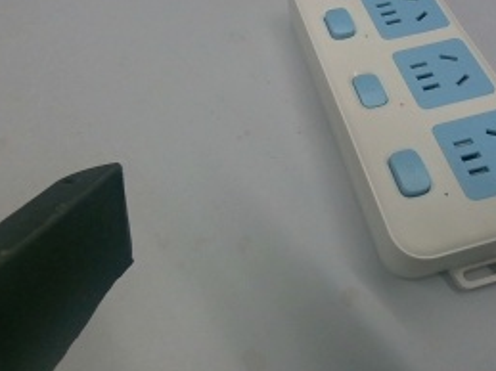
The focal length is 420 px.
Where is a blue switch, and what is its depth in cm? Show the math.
Location: (410, 173)
Endpoints: (398, 151), (420, 194)
Apparent size = sqrt((420 - 398)**2 + (194 - 151)**2) = 48 px
True size ~ 1.8 cm
Distance from the camera = focal length * true size / apparent size = 420 * 1.8 / 48 = 15.8 cm
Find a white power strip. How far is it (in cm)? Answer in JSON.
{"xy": [447, 155], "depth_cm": 15.8}
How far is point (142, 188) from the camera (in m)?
0.19
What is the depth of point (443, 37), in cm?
19.0
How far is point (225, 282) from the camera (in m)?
0.17
